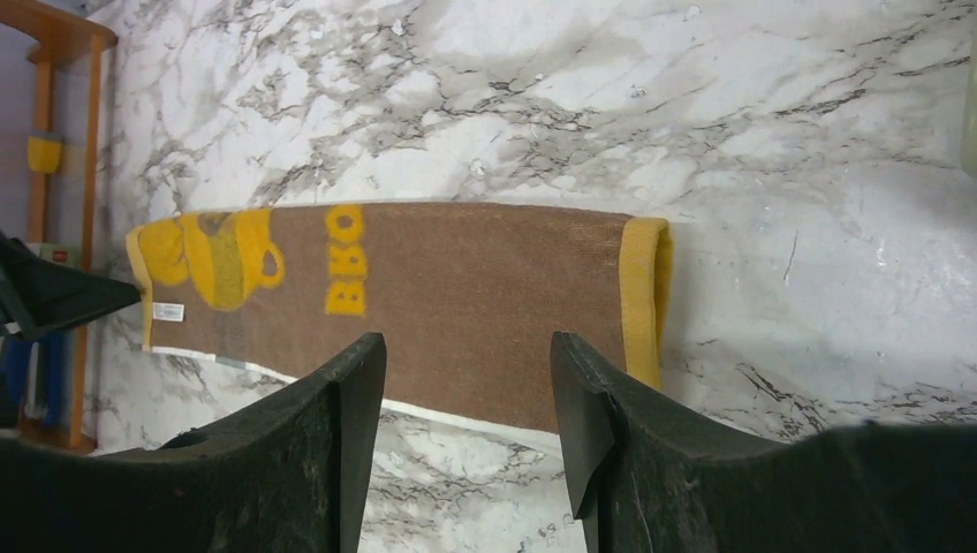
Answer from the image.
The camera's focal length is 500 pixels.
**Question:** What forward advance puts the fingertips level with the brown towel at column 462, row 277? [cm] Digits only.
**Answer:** 10.2

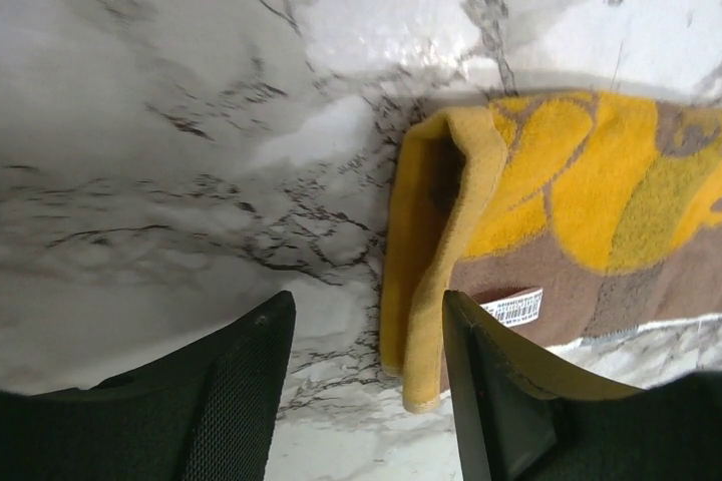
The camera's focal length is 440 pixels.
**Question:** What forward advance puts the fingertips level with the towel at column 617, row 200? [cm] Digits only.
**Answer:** 5.7

